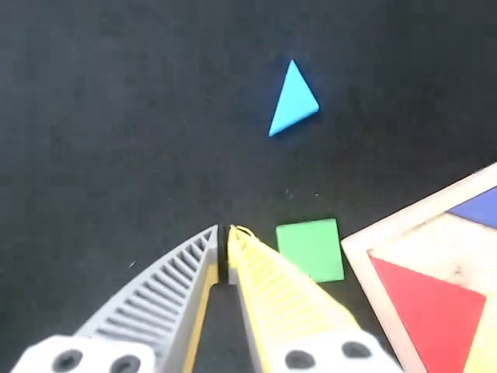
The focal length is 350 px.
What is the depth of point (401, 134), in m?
0.213
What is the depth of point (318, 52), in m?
0.220
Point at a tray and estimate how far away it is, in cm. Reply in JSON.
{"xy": [365, 237], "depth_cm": 20.9}
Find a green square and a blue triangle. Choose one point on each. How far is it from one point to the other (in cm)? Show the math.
Green square: at (311, 249), depth ≈ 20.8 cm
Blue triangle: at (294, 99), depth ≈ 21.8 cm
Difference across the image ≈ 9.0 cm
Depth difference = 21.8 - 20.8 = 1.0 cm
Distance = sqrt(difference across the image^2 + depth difference^2) = sqrt(9.0^2 + 1.0^2) = 9.1 cm
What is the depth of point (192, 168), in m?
0.219
